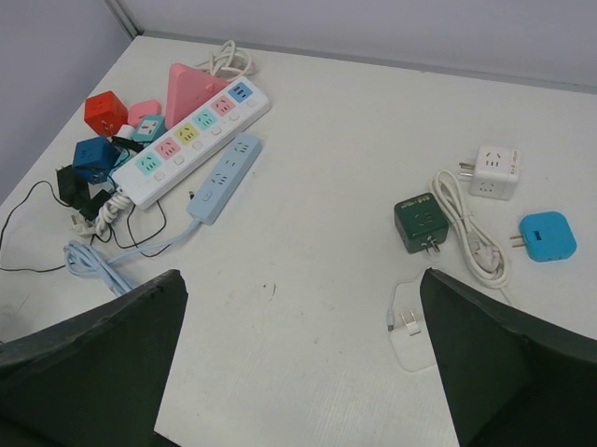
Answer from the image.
Pulling the blue square adapter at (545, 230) to centre it in the picture: is the leading edge its right or left side?
Answer:
left
If the blue square adapter and the dark green socket cube at (422, 223) were both pushed rightward across the camera's view, which of the dark green socket cube at (422, 223) or the blue square adapter would be in the lead?
Answer:
the blue square adapter
